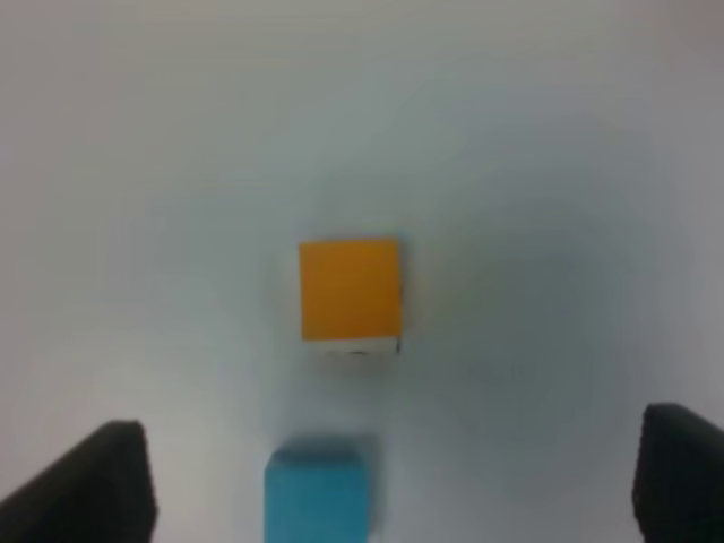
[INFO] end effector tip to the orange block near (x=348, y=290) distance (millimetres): 157
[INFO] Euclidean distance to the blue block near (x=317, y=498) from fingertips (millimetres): 160
